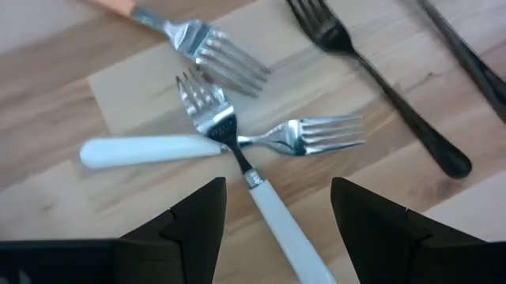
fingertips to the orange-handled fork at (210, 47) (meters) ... 0.104
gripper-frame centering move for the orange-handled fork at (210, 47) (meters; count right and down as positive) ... (-0.039, -0.058)
